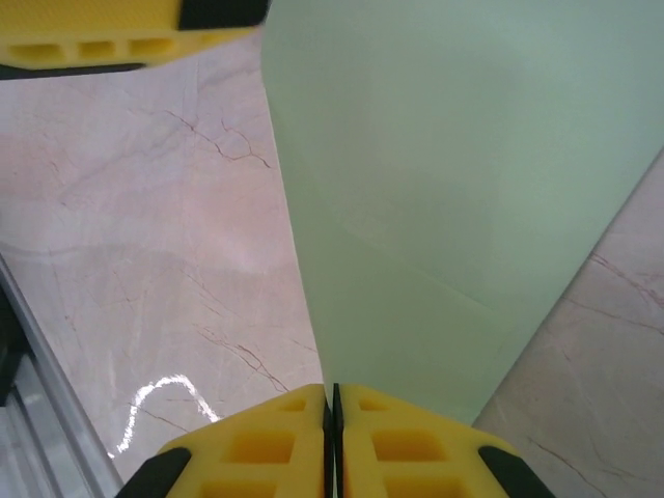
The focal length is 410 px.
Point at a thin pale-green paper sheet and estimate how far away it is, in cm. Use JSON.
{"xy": [464, 142], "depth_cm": 10.7}
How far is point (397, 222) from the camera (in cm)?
11.6
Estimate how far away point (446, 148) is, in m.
0.110
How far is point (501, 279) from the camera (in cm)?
9.9
